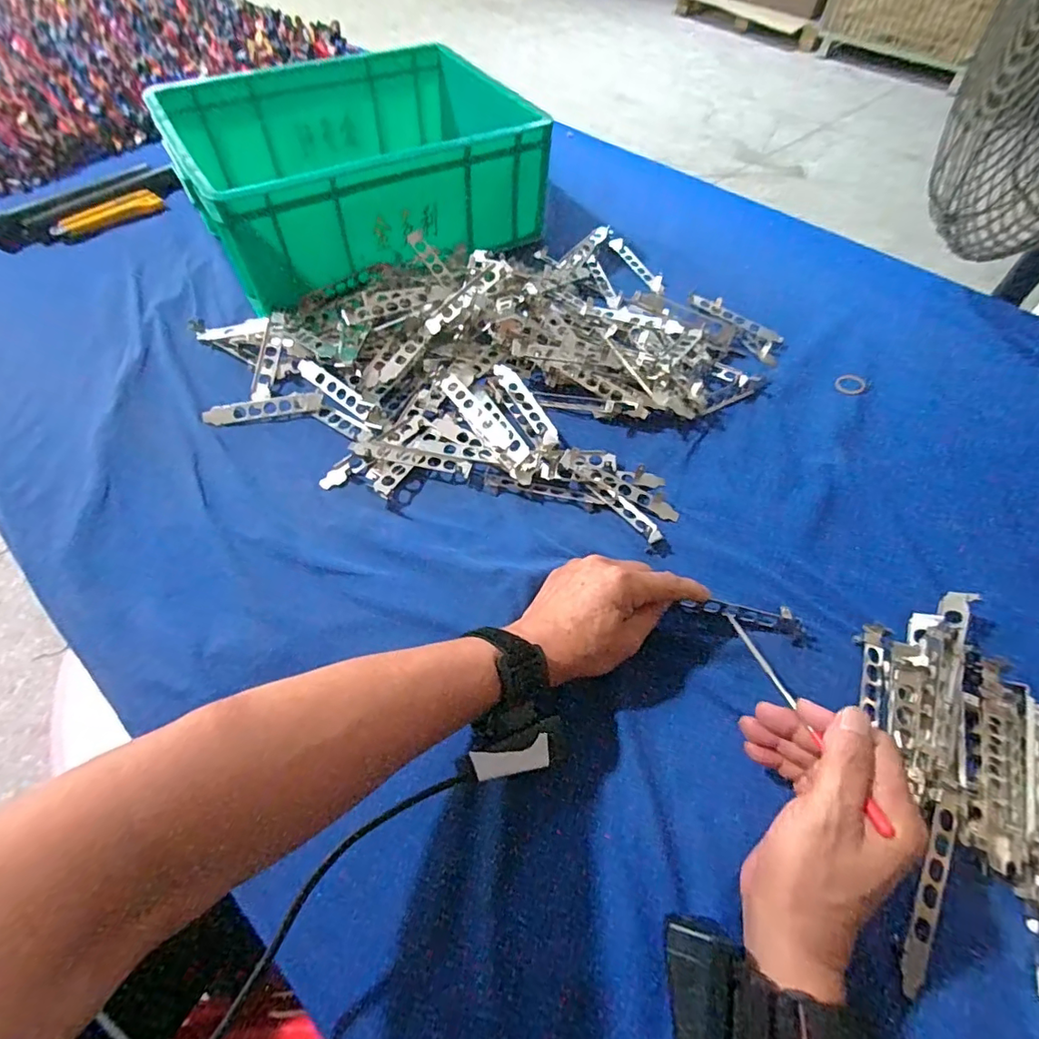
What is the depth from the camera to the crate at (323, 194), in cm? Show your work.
Edges: (192, 205), (541, 112)
Real span across the line of sight ≈ 47.2 cm
Span in the image = sqrt((541 - 192)^2 + (205 - 112)^2) = 361 px
Focal length ≈ 520 px
Depth = focal length * real span / span in the image = 520 * 47.2 / 361 = 68.0 cm
